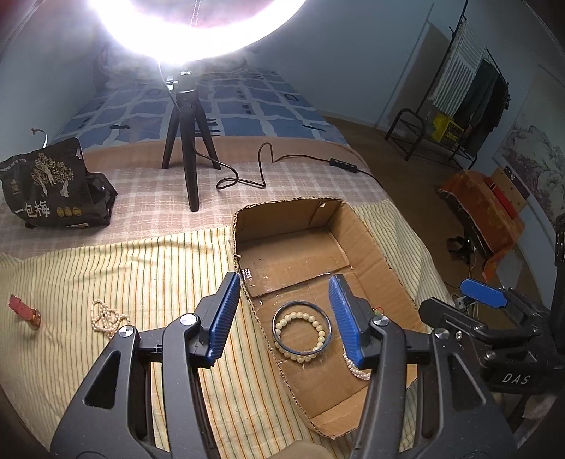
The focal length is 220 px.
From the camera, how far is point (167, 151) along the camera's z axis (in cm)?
32.8

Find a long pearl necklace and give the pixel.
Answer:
[354, 369]

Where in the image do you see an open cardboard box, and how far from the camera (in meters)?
(352,235), 0.302 meters

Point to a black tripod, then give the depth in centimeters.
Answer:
(189, 141), 27.0 centimeters

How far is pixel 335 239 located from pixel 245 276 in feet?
0.496

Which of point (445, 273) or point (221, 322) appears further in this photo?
point (445, 273)

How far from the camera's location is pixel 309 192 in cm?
40.5

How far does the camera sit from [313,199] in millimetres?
289

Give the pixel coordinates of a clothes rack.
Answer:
(458, 106)

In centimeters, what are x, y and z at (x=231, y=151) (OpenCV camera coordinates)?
(-10.8, -15.0, 43.4)

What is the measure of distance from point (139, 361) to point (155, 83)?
1.052m

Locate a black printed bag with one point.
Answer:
(49, 187)

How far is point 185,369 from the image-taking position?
5.0 centimetres

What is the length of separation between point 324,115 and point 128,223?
182.1 centimetres

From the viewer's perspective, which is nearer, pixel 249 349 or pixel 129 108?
pixel 249 349

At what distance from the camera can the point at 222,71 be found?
80.4cm

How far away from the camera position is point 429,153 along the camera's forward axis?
1.933 meters

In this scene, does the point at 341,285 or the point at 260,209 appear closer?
the point at 341,285

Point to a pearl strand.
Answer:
[104,318]

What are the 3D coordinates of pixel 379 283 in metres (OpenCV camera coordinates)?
(0.129, 0.082, 0.264)

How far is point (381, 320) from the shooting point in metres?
0.075

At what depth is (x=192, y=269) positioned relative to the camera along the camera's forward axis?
25.0 centimetres

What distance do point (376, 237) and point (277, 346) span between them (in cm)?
25.4
